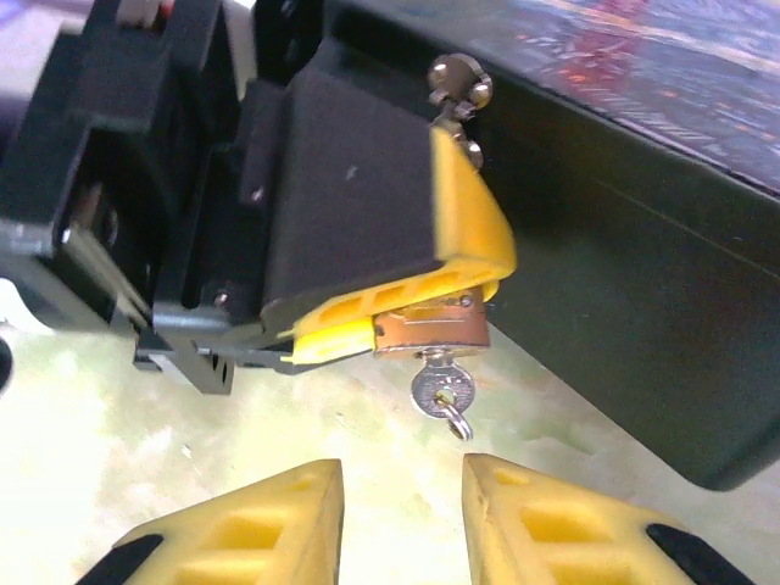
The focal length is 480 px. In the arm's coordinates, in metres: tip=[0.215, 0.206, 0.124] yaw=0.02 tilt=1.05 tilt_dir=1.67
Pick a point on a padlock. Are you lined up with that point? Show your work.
Padlock: at (429, 329)
Spot straight below the gripper: (443, 551)
Gap right in the image ≈ 0.007 m (measured parallel to the ground, though from here the point appears left of the landing spot)
Gap up in the image ≈ 0.037 m
Image right, in the arm's axes = (cos(yaw), sin(yaw)) = (cos(0.02), sin(0.02)) = (1.000, 0.020)
Image up, in the arm's axes = (-sin(yaw), cos(yaw)) = (-0.020, 1.000)
Move = gap right · image right + gap up · image up = 0.007 · (1.000, 0.020) + 0.037 · (-0.020, 1.000) = (0.006, 0.037) m
Goal = tip + move = (0.215, 0.206) + (0.006, 0.037) = (0.221, 0.243) m
Length of the move = √(0.006² + 0.037²) = 0.037 m
Lined up (within 0.02 m)? 0.037 ≥ 0.02, so no
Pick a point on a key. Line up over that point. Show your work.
Key: at (440, 393)
Spot straight below the gripper: (443, 551)
Gap right in the image ≈ 0.008 m
Gap up in the image ≈ 0.027 m
Image right, in the arm's axes = (cos(yaw), sin(yaw)) = (cos(0.02), sin(0.02)) = (1.000, 0.020)
Image up, in the arm's axes = (-sin(yaw), cos(yaw)) = (-0.020, 1.000)
Move = gap right · image right + gap up · image up = 0.008 · (1.000, 0.020) + 0.027 · (-0.020, 1.000) = (0.007, 0.027) m
Goal = tip + move = (0.215, 0.206) + (0.007, 0.027) = (0.222, 0.233) m
Length of the move = √(0.007² + 0.027²) = 0.028 m
Lined up before the move (within 0.02 m)? 0.028 ≥ 0.02, so no
